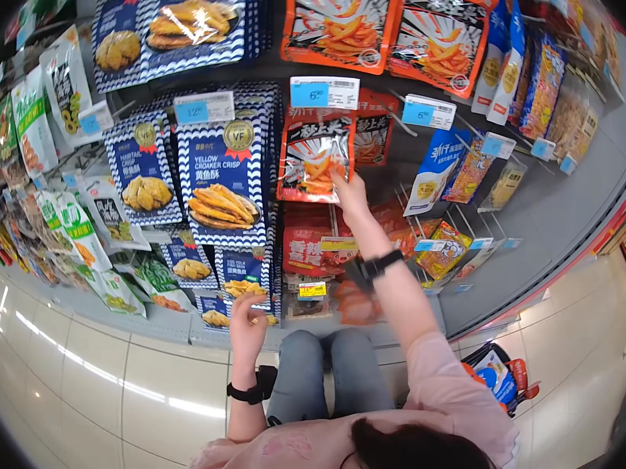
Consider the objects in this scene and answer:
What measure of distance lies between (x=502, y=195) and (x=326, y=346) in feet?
2.475

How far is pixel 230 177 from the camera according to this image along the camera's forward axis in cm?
36.0

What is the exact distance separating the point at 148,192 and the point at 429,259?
2.829 feet

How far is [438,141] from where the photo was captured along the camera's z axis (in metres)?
0.405

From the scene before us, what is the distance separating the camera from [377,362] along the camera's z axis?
593 millimetres

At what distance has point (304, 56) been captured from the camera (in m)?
0.281

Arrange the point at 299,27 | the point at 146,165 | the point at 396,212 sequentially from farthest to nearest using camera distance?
1. the point at 396,212
2. the point at 146,165
3. the point at 299,27

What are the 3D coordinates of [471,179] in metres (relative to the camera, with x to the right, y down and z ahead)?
(0.437, -0.150, 0.548)

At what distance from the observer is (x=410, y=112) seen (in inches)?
10.59

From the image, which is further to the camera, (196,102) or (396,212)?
(396,212)

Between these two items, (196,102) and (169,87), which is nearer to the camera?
(196,102)

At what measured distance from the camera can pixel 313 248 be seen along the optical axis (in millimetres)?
655

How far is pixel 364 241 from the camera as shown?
384 millimetres

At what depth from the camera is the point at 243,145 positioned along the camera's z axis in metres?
0.338

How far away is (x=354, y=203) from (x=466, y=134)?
1.102ft

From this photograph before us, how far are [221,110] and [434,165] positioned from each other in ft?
1.366

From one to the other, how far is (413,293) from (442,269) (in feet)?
1.789

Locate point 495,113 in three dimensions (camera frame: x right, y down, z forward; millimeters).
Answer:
(290, -189, 261)

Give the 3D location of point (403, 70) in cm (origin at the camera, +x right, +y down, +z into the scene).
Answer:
(14.3, -25.7, 29.3)

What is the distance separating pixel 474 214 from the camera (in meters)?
0.988

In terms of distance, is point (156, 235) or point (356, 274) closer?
point (356, 274)

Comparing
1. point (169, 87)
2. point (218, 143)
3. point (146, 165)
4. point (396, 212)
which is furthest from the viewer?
point (396, 212)

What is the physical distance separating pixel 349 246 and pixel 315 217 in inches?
6.09
